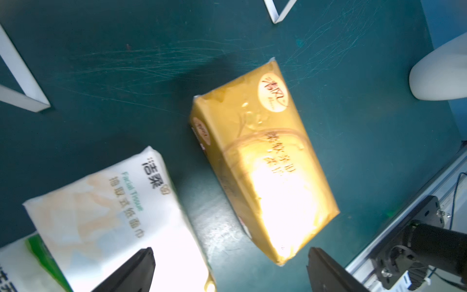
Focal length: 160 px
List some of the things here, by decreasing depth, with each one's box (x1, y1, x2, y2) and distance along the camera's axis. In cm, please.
gold tissue pack: [190, 58, 339, 265], 13.5 cm
white facial tissue pack: [24, 146, 216, 292], 11.6 cm

